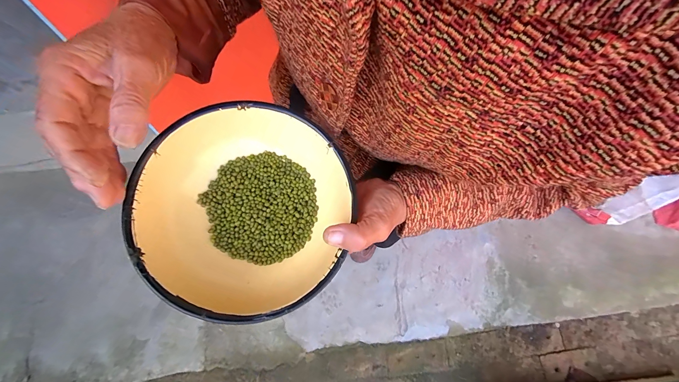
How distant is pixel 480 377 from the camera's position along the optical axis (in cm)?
105.6

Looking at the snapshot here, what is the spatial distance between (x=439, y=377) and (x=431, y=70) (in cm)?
120.4

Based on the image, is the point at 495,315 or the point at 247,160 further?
the point at 495,315

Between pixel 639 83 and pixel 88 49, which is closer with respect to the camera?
pixel 639 83

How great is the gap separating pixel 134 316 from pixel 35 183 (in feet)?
2.324

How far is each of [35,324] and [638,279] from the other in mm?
2231

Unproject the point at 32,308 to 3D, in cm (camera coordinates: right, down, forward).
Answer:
(-108.7, 41.6, 101.5)

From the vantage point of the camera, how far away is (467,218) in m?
0.303

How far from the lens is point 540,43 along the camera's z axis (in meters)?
0.139

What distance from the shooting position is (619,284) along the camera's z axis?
1108 mm

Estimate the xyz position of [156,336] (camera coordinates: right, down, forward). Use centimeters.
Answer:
(-63.9, 50.7, 100.2)

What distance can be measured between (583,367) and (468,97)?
56.37 inches

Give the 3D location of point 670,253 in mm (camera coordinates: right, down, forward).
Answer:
(1331, 253, 1154)

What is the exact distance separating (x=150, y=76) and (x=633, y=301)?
160.9cm

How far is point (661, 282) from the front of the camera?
1116 mm

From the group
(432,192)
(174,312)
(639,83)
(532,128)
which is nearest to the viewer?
(639,83)

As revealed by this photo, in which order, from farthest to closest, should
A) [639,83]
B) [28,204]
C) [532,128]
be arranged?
[28,204] → [532,128] → [639,83]

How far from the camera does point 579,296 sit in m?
1.089

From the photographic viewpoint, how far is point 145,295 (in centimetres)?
104.3

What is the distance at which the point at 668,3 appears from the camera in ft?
0.346

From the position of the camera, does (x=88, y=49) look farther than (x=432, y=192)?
No

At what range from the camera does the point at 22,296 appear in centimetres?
102.7

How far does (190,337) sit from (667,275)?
1.822 metres
